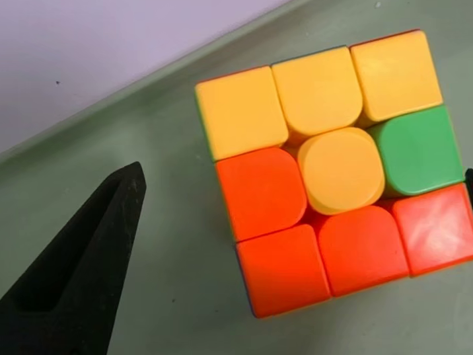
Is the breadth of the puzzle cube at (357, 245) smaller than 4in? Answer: yes
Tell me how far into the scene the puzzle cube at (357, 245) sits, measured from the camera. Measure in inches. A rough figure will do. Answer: 4in
